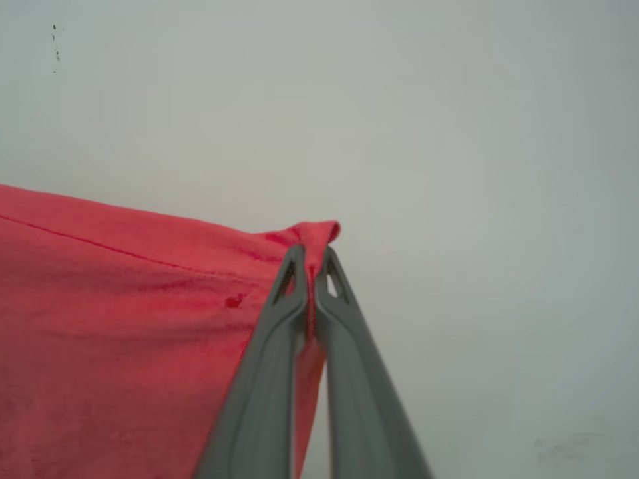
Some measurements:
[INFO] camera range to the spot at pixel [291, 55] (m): 0.354
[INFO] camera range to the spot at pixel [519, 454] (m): 0.471
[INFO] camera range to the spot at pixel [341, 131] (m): 0.356
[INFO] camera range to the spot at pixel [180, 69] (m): 0.349
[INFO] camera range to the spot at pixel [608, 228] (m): 0.352
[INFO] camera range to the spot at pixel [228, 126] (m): 0.350
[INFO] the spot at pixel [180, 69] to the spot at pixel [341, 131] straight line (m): 0.191
